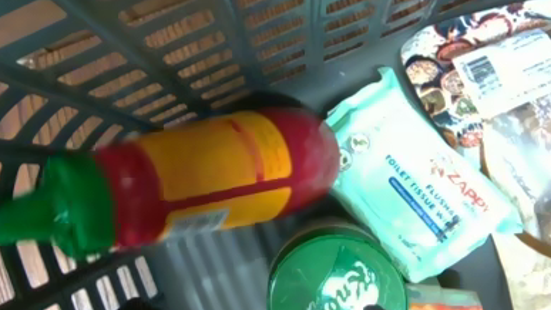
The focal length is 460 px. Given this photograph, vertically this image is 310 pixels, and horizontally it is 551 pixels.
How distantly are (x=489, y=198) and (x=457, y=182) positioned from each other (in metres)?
0.020

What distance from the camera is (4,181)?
0.583 feet

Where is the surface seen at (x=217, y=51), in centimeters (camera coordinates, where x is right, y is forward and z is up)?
(-2.6, 20.3, 4.5)

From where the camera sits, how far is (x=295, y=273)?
216mm

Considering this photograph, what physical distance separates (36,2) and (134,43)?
0.046 meters

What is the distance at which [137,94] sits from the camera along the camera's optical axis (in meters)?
0.212

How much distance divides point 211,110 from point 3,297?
0.154 m

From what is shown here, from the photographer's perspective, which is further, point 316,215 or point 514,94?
point 316,215

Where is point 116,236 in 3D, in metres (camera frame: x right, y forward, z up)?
(-0.060, 0.170, -0.031)

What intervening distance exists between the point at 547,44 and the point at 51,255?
0.276 metres

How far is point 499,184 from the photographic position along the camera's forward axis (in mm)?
272

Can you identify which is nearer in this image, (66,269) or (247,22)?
(247,22)

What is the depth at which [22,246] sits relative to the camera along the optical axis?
18.7 centimetres

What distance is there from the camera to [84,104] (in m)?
0.192

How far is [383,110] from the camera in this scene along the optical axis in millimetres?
280

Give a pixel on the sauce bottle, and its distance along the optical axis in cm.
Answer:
(200,175), 18.9 cm

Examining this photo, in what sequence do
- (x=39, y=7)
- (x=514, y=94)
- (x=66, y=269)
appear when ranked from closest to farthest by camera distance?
(x=39, y=7) < (x=66, y=269) < (x=514, y=94)

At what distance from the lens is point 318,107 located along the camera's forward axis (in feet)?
0.971
